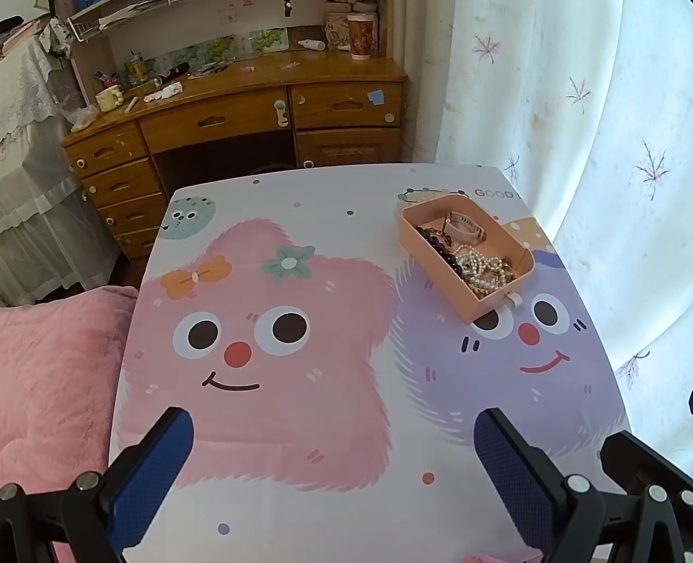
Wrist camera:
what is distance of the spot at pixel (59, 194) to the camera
about 34.9 in
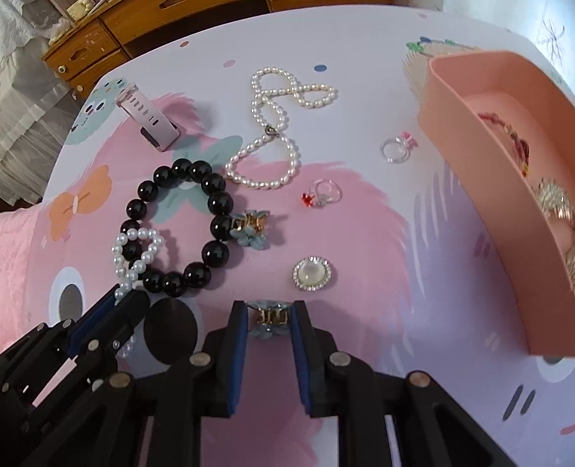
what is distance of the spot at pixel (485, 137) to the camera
about 3.7 in
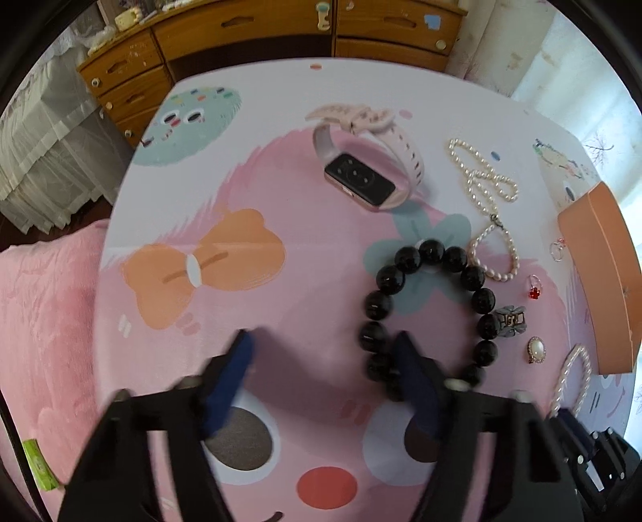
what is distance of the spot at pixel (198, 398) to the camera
about 2.5 in
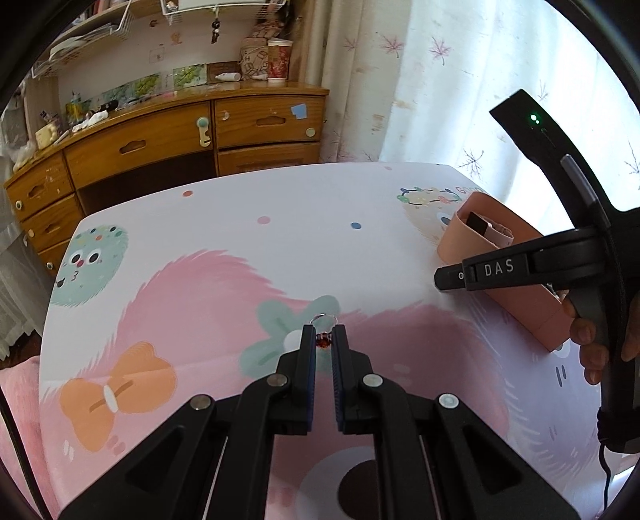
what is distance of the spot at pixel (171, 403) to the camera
about 4.4 in
